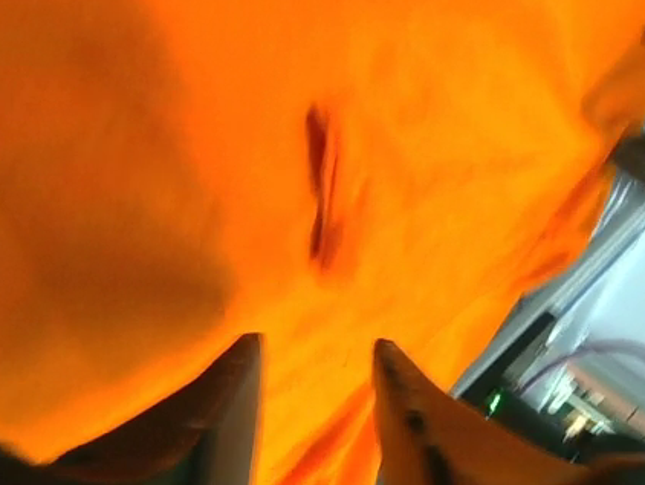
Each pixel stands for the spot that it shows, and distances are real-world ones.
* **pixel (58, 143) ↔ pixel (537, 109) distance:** 6 inches.
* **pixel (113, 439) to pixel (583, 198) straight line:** 11 inches.
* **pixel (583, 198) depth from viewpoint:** 12 inches.
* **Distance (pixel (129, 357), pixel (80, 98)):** 2 inches.
